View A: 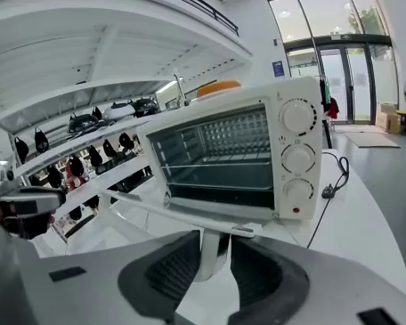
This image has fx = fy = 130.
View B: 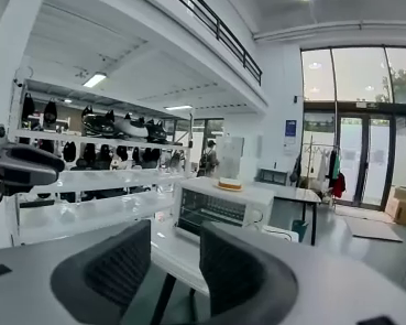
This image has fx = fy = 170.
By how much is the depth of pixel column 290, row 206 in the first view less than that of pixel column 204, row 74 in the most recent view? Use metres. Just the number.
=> 2.25
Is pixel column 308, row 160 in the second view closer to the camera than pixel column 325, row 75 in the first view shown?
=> No
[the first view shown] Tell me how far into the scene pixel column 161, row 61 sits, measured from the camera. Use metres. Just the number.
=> 2.69
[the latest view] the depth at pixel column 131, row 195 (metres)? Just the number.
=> 2.27
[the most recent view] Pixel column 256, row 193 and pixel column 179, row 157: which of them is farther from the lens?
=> pixel column 179, row 157
